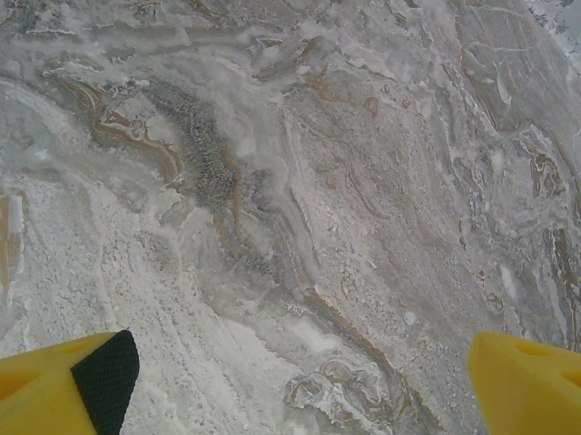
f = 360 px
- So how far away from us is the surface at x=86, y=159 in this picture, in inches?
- It's about 8 inches away.
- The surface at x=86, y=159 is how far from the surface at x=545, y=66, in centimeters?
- Looks like 43 centimeters.
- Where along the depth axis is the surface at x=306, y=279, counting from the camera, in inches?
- Maybe 10 inches.
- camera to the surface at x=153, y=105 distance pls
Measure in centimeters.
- Somewhere near 22 centimeters.
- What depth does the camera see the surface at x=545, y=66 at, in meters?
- About 0.37 meters.
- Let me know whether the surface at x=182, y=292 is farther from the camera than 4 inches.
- yes
